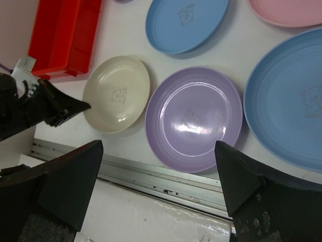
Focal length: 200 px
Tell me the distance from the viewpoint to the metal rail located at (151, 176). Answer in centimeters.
From the lens, the metal rail located at (151, 176) is about 42.2 cm away.

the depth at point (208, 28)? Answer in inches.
From the lens, point (208, 28) is about 15.5 in away.

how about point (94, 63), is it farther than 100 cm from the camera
no

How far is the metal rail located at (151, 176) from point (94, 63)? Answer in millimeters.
The direct distance between the metal rail located at (151, 176) and point (94, 63) works out to 386 mm.

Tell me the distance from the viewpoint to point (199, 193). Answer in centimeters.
In camera coordinates, point (199, 193) has a depth of 35.7 cm.

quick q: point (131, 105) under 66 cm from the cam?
yes

